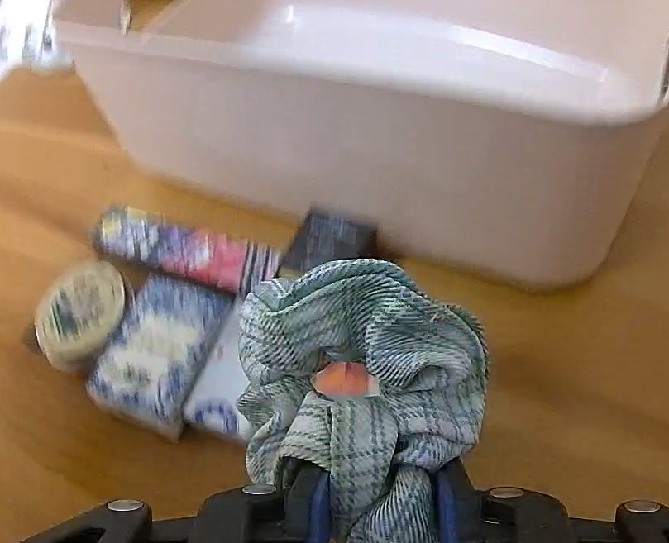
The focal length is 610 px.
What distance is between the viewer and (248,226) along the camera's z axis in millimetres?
340

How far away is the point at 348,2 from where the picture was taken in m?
0.44

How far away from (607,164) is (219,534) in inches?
7.55

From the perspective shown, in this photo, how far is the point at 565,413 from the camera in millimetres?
255

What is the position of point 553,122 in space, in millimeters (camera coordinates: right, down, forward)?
(76, -54, 208)

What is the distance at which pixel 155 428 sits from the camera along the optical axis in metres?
0.26

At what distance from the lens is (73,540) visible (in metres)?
0.08

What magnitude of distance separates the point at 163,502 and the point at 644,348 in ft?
0.76

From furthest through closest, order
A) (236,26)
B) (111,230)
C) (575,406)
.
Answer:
(236,26), (111,230), (575,406)

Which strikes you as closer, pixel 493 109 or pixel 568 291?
pixel 493 109

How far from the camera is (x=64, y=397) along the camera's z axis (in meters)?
0.29

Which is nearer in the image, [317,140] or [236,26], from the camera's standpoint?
[317,140]

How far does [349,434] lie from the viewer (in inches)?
4.42

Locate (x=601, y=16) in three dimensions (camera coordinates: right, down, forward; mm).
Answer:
(164, -167, 347)

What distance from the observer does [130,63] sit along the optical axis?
0.904 ft

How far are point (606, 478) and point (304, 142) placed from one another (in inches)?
7.78

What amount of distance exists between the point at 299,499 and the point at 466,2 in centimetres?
38.5
